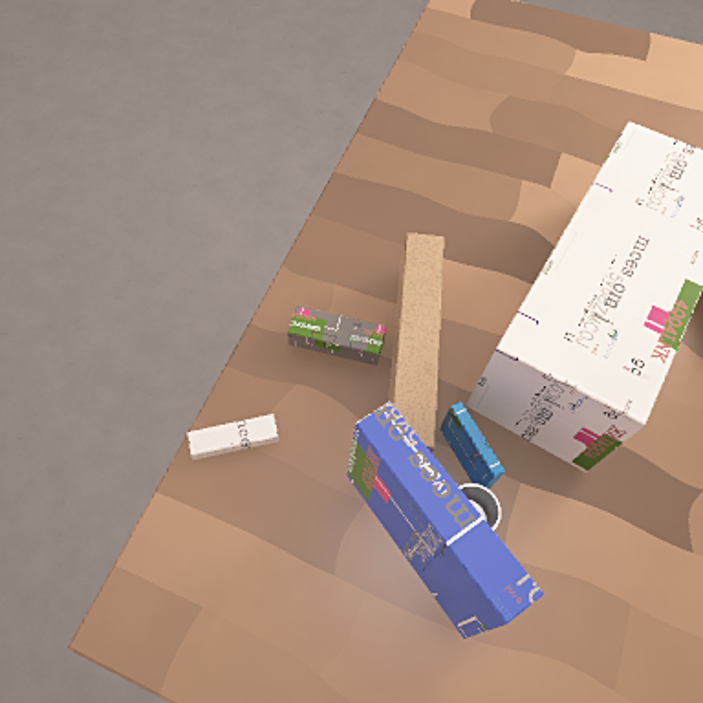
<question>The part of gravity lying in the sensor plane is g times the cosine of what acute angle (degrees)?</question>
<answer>61°</answer>
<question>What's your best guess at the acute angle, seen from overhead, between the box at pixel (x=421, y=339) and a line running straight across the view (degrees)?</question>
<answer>84°</answer>
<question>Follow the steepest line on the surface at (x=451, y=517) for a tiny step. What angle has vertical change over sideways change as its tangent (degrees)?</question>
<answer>0°</answer>
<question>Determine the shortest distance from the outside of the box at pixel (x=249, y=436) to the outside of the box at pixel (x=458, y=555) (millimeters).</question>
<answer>53 mm</answer>
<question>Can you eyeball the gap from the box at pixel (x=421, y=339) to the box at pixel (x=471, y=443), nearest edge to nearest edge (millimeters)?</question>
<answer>10 mm</answer>
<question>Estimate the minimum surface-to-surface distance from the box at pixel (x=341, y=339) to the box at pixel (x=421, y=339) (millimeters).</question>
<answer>7 mm</answer>
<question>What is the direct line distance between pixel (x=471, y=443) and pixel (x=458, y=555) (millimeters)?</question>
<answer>105 mm</answer>
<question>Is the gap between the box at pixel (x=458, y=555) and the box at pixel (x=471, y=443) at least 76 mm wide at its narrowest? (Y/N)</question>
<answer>N</answer>
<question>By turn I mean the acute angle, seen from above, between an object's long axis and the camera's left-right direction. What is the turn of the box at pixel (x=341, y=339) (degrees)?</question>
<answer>13°</answer>
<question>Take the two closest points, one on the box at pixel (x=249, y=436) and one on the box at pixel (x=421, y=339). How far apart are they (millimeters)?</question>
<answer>74 mm</answer>
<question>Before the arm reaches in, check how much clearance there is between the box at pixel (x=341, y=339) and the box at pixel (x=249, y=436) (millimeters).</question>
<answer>62 mm</answer>
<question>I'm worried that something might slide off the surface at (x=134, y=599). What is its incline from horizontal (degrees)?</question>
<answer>0°</answer>
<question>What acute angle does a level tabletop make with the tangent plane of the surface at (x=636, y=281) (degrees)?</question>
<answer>0°</answer>
